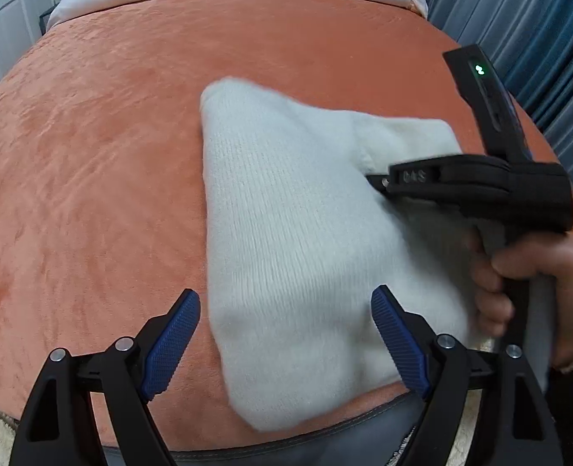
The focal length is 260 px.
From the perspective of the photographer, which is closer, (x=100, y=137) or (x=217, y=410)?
(x=217, y=410)

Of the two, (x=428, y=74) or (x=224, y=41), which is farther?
(x=428, y=74)

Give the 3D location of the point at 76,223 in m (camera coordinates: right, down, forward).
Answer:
(-0.197, -0.006, 0.188)

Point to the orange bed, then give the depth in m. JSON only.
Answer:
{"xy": [73, 155], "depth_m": 0.216}

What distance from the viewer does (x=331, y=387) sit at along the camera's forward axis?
0.15m

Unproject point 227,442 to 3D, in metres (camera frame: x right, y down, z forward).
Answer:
(-0.044, 0.160, 0.148)

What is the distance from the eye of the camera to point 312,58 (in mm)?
382

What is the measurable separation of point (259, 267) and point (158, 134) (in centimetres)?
19.9

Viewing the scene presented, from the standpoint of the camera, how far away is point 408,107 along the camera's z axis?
14.35 inches

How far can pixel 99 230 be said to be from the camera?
191 millimetres

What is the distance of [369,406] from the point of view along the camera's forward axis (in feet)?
0.58

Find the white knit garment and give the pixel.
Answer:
(298, 240)

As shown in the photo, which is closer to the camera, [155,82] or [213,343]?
[213,343]

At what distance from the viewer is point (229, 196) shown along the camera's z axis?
0.17 meters

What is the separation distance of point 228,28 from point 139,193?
1.407 ft

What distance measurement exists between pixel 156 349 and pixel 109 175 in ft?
0.71

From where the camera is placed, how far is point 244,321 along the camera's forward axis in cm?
14.4

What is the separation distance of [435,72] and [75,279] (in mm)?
781

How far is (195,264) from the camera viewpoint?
0.625ft
